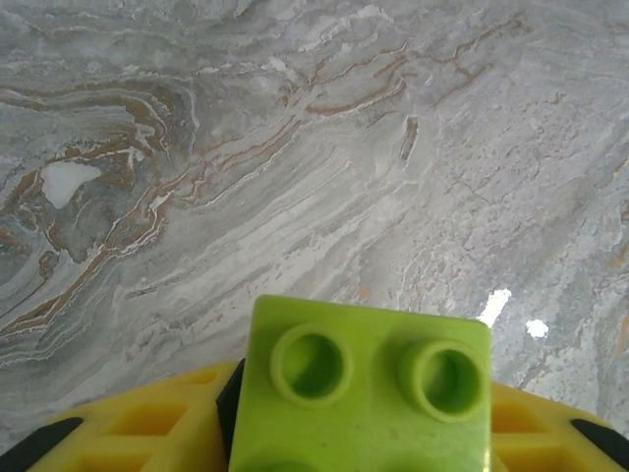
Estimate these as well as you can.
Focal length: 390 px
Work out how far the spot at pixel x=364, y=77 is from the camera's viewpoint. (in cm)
About 18.8 cm from the camera.
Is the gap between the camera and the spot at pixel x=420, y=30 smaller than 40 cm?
yes
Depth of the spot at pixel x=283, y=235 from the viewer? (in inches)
6.3 in, roughly.
